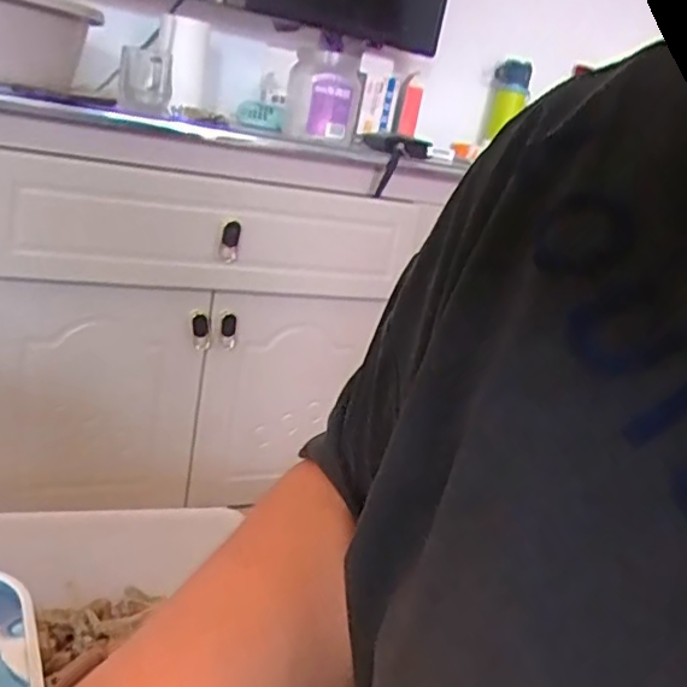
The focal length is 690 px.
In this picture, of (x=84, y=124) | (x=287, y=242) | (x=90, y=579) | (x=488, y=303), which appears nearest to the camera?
(x=488, y=303)

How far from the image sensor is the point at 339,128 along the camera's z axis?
1134 mm

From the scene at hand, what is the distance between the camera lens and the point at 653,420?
19.7 cm

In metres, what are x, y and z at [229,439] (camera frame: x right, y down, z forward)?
(-0.189, 0.159, 1.149)

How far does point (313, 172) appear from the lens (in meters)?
1.003

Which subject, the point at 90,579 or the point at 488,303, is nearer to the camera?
the point at 488,303

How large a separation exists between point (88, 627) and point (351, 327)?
62.4cm

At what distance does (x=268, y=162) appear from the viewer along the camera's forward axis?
95.7cm

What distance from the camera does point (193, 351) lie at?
106.1cm

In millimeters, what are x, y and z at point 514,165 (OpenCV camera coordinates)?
(62, -65, 253)

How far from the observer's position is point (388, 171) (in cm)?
110.4

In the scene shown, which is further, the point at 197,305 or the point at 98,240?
the point at 197,305

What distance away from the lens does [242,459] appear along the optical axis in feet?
3.824

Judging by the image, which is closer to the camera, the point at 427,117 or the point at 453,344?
the point at 453,344

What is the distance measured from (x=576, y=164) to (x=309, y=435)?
3.278ft

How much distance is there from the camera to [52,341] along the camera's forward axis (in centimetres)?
94.5

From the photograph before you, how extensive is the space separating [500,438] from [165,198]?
0.742 meters

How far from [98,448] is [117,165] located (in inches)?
17.20

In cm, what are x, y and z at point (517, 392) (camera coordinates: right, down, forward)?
(5.6, 1.6, 22.4)

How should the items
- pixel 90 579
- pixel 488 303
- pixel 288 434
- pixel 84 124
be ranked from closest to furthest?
pixel 488 303
pixel 90 579
pixel 84 124
pixel 288 434

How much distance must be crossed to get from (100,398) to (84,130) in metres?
0.391

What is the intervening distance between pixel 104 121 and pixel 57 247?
0.177 metres

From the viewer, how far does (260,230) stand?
3.162ft
